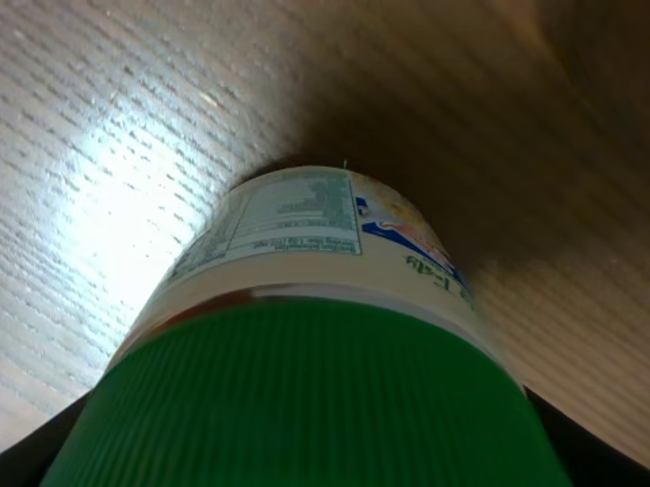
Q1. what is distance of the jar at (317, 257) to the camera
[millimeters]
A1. 76 millimeters

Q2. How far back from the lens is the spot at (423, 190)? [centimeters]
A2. 10.9 centimeters

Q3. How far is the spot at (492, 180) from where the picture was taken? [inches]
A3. 4.3 inches

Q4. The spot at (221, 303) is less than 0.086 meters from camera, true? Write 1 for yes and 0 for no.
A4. 1

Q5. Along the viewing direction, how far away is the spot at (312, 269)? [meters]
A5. 0.073 meters

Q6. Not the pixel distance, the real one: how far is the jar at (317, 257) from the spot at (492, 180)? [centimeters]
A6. 5.6 centimeters

